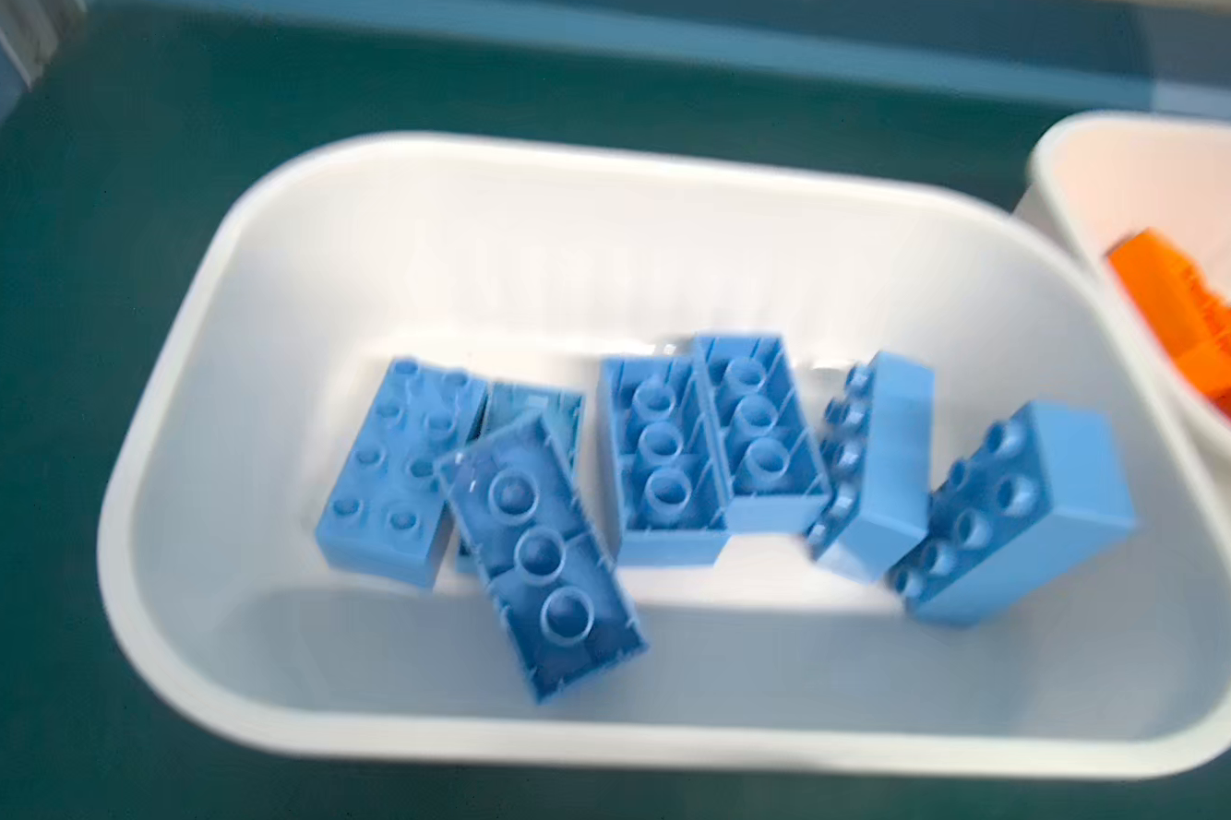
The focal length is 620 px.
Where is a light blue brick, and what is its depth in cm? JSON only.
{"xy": [868, 526], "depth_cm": 16.9}
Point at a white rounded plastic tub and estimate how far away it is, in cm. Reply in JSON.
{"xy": [512, 260], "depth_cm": 20.4}
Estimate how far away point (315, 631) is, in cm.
16.3
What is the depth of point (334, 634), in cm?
16.4
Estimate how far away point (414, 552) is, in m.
0.16
